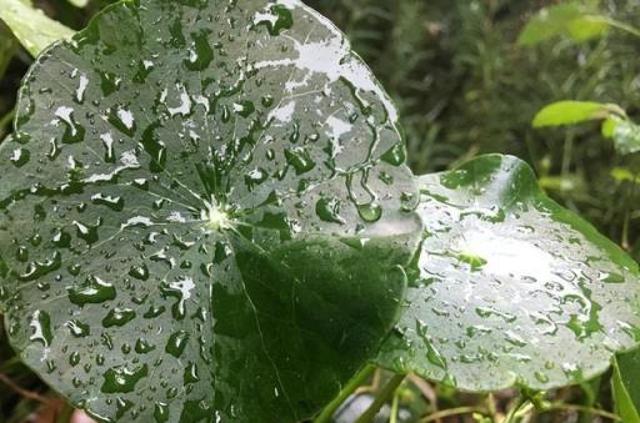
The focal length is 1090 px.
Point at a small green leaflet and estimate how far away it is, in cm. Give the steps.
Pixel: (574, 112)
Endpoints: (534, 117), (623, 110)
Size in the image = √((623 − 534)² + (117 − 110)²) = 89 px
Real size ≈ 2.3 cm
Depth = focal length × real size ÷ size in the image = 1090 × 2.3 ÷ 89 = 28.2 cm
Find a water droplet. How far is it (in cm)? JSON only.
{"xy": [91, 292], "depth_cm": 20.4}
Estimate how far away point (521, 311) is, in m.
0.212
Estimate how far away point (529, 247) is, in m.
0.230
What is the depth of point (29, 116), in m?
0.206
